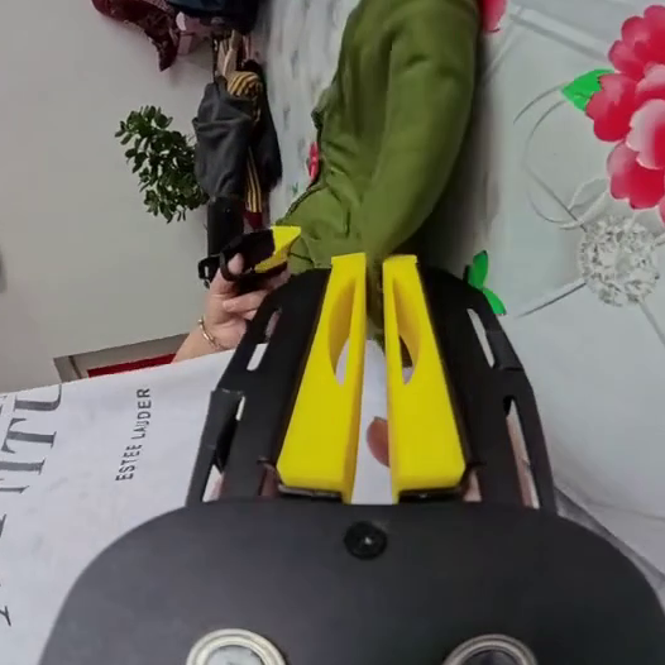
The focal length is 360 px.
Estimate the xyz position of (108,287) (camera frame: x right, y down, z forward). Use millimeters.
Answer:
(-1109, -181, 1564)

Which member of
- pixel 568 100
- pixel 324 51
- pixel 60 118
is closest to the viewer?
pixel 568 100

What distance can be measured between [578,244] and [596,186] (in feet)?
0.081

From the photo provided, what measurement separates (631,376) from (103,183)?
1.845 metres

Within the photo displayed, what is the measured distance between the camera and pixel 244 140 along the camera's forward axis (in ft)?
2.227

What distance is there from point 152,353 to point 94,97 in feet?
4.308

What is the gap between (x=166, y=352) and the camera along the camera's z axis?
1853 millimetres

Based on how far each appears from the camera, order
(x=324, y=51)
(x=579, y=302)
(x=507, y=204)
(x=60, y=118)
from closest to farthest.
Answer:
1. (x=579, y=302)
2. (x=507, y=204)
3. (x=324, y=51)
4. (x=60, y=118)

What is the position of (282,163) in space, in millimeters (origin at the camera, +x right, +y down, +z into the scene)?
(-102, -325, 640)

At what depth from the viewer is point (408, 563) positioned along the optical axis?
0.157ft

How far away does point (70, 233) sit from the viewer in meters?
1.399

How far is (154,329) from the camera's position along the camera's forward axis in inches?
68.08

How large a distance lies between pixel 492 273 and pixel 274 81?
64.9 cm

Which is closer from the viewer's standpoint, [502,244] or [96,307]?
[502,244]

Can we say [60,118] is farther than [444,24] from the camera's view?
Yes

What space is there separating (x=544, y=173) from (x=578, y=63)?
49 millimetres

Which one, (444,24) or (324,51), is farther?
(324,51)

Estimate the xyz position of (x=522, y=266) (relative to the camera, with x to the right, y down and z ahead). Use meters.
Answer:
(0.090, -0.029, 0.151)

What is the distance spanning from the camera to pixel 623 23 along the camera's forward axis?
2.49 inches

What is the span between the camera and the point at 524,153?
5.14 inches

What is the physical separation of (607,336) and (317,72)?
1.370 feet

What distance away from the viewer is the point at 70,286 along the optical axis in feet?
4.918

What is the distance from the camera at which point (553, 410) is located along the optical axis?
15.1 centimetres
